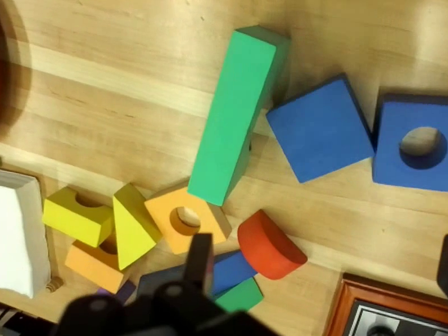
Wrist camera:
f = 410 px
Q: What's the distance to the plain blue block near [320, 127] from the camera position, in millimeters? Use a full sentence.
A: The plain blue block near [320, 127] sits 372mm from the camera.
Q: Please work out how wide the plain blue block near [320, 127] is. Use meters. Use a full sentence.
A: The plain blue block near [320, 127] is approximately 0.077m in width.
